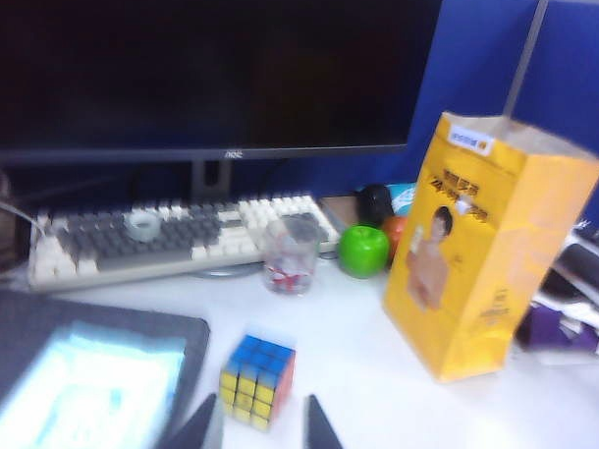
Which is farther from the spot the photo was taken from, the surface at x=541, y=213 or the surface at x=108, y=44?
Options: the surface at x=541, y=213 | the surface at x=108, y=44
the surface at x=108, y=44
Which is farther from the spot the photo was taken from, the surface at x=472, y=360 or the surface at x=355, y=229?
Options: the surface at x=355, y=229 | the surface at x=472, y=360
the surface at x=355, y=229
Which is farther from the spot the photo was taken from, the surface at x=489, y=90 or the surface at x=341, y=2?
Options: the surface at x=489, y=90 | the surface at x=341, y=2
the surface at x=489, y=90
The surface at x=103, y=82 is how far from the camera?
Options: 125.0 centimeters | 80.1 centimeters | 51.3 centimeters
51.3 centimeters
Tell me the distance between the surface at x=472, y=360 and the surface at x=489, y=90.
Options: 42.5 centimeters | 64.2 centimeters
64.2 centimeters
